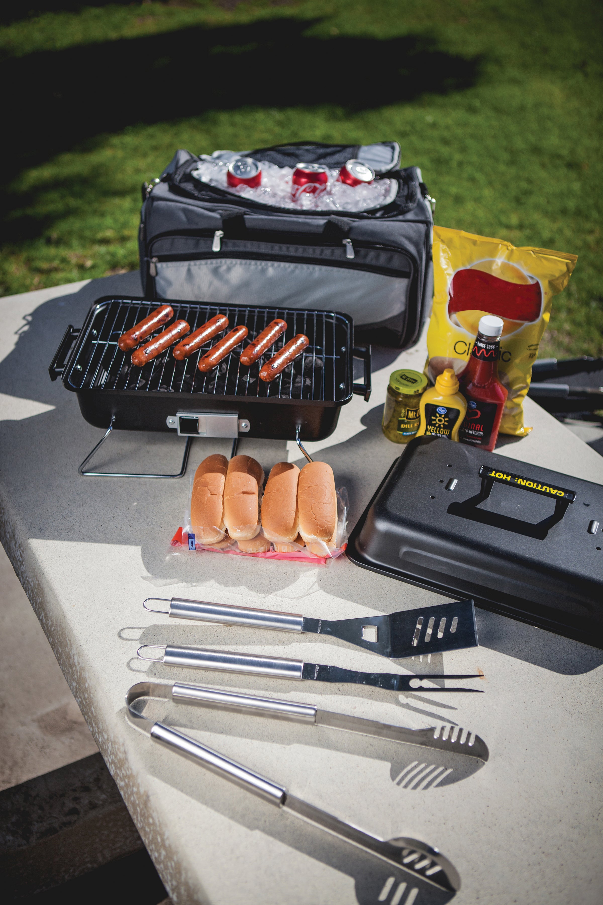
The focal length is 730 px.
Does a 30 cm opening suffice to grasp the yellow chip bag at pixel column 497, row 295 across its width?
Yep.
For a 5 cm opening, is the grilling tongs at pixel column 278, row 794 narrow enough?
Nope.
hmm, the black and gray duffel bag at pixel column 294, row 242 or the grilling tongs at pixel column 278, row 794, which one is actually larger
The black and gray duffel bag.
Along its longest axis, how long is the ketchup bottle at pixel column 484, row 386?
18.0 cm.
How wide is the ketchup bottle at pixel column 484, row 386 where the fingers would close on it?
6.4 cm.
